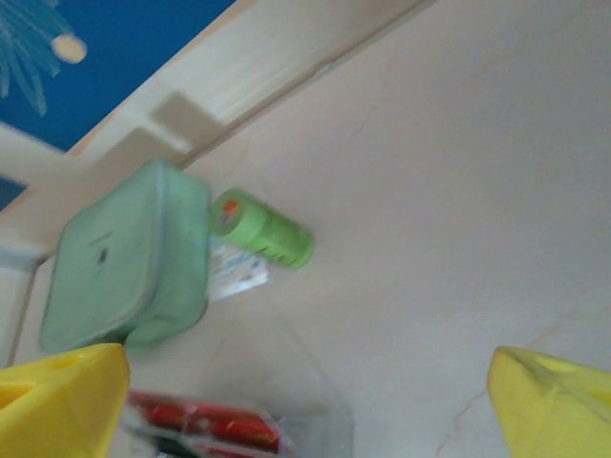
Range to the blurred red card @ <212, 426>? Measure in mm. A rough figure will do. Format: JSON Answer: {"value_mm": 284}
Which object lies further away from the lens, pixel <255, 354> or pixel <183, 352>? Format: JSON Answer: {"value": "pixel <183, 352>"}
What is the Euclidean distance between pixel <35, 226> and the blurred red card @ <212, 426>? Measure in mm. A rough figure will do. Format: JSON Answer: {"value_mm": 717}
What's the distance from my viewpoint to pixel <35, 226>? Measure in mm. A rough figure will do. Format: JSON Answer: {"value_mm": 780}
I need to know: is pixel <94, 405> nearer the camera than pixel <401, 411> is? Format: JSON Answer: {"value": true}
